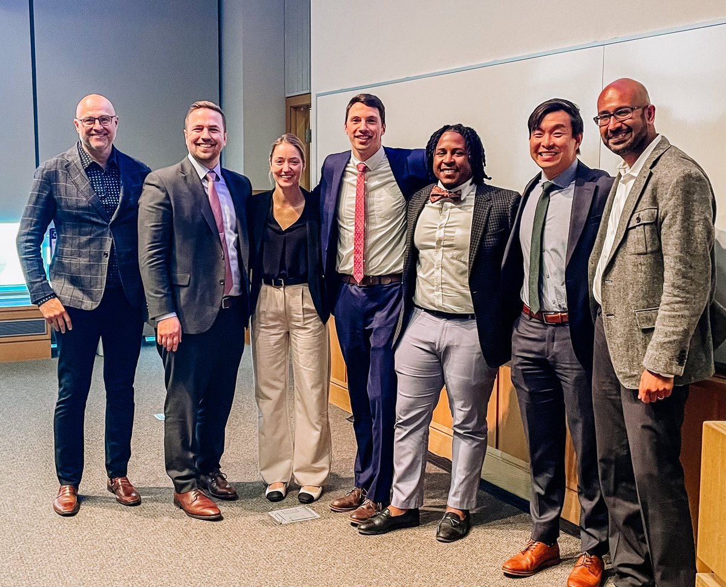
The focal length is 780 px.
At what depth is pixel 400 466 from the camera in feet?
10.7

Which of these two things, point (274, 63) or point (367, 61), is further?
point (274, 63)

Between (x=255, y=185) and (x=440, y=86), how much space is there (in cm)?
339

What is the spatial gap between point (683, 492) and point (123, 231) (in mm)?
2418

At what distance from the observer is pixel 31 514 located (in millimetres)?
3432

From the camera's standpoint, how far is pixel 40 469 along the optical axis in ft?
13.1

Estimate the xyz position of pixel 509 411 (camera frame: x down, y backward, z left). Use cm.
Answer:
(57, -378, -70)

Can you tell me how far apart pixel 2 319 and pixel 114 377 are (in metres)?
3.57

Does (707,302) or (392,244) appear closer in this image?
(707,302)

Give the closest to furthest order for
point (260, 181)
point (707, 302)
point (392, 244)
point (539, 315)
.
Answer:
point (707, 302) < point (539, 315) < point (392, 244) < point (260, 181)

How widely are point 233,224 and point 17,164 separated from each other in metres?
4.09

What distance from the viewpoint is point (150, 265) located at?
128 inches

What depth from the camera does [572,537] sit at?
324cm

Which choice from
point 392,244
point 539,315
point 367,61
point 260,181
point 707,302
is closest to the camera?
point 707,302

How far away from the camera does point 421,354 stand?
10.4 feet

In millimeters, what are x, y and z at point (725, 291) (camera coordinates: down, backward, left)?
(-5, -2783, -1285)

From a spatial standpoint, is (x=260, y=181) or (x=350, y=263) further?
(x=260, y=181)

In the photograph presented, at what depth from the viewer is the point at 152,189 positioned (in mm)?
3303

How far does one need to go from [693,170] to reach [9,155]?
5953 millimetres

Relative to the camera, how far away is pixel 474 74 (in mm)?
3959

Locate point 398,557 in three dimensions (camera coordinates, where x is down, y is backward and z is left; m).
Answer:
(1.02, -3.03, -0.14)

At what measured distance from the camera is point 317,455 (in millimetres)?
3662

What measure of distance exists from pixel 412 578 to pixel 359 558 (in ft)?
0.84
